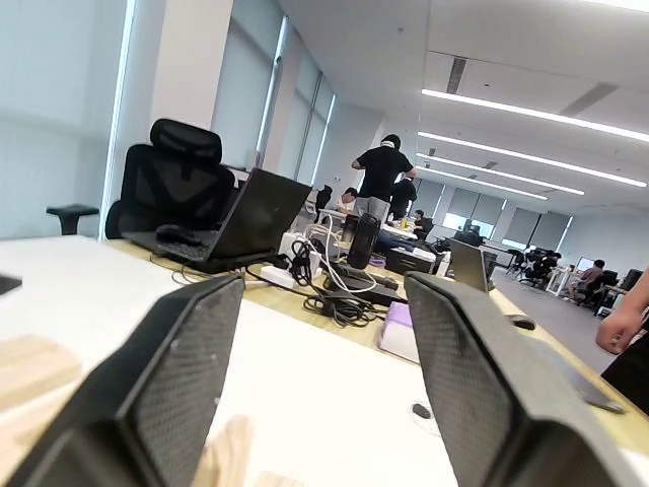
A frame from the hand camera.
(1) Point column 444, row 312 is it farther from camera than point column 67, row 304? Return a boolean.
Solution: false
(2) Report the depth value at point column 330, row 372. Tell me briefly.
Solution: Its depth is about 41.8 cm.
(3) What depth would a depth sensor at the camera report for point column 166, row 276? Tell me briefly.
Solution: Around 57.3 cm.
